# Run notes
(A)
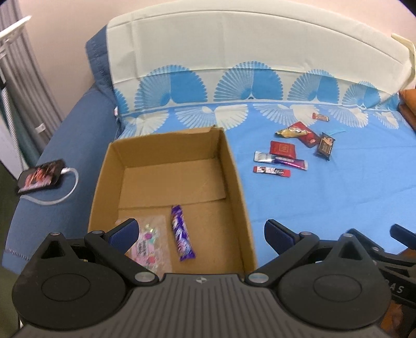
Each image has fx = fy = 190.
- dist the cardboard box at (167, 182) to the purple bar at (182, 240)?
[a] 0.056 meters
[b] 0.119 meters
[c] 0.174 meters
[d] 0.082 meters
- [c] 0.174 meters
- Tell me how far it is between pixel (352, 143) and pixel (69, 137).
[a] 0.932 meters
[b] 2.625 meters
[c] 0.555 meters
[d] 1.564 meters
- [a] 0.932 meters
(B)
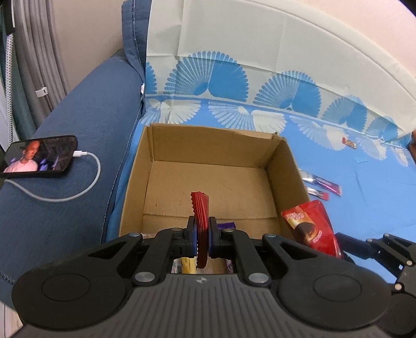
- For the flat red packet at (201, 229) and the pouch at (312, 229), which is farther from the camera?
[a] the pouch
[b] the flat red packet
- [a] the pouch
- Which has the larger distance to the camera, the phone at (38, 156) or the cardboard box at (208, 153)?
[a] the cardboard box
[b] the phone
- [a] the cardboard box
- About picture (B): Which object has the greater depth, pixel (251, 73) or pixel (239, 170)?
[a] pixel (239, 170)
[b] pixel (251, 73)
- [b] pixel (251, 73)
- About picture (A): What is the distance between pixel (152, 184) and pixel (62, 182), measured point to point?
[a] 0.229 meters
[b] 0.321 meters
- [a] 0.229 meters
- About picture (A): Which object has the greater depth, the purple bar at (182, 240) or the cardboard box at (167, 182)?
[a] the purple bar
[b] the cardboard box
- [b] the cardboard box
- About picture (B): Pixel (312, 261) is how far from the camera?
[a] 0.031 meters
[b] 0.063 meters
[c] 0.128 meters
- [b] 0.063 meters
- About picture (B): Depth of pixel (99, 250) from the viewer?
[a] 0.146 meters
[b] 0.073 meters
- [b] 0.073 meters
